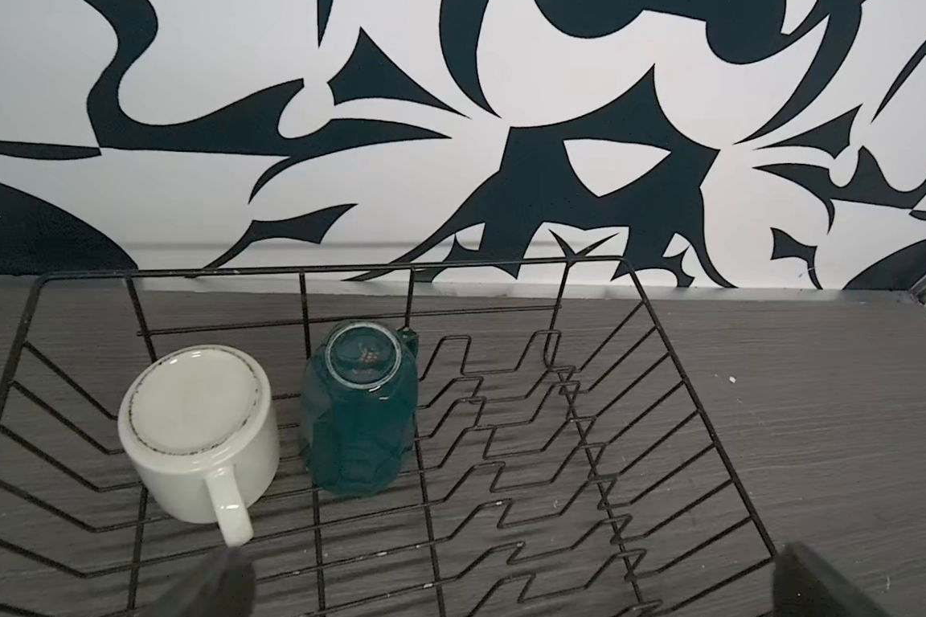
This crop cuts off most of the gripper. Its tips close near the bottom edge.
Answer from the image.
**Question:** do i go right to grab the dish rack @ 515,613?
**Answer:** yes

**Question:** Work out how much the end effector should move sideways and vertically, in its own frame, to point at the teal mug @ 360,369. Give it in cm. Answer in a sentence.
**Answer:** Shift 8.6 cm left and 10.9 cm down.

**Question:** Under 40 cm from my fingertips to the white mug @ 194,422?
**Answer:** yes

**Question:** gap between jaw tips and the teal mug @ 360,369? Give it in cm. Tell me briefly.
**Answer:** About 25.2 cm straight-line.

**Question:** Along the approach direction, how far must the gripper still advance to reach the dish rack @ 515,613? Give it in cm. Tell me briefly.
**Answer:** Close to 18.4 cm.

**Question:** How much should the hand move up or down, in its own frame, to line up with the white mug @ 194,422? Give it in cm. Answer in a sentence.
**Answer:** It's 12.8 cm down in the gripper's frame.

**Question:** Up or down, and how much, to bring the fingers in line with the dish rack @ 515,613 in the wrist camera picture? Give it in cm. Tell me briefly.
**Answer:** Approximately 29.5 cm down.

